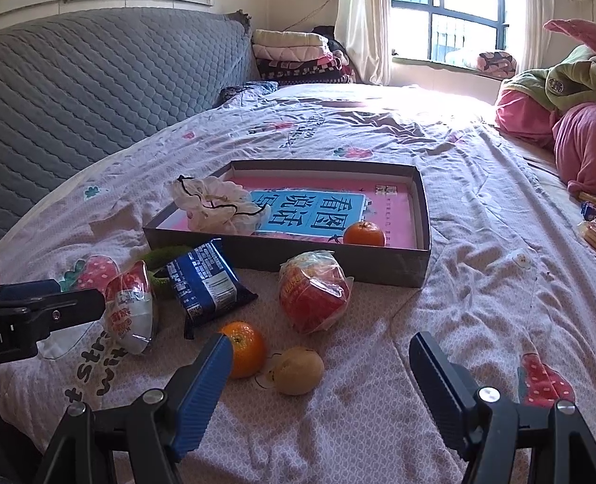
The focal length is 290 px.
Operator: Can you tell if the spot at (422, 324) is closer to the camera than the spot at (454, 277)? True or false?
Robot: True.
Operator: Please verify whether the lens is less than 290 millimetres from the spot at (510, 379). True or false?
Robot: True.
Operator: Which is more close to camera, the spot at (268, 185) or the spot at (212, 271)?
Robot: The spot at (212, 271).
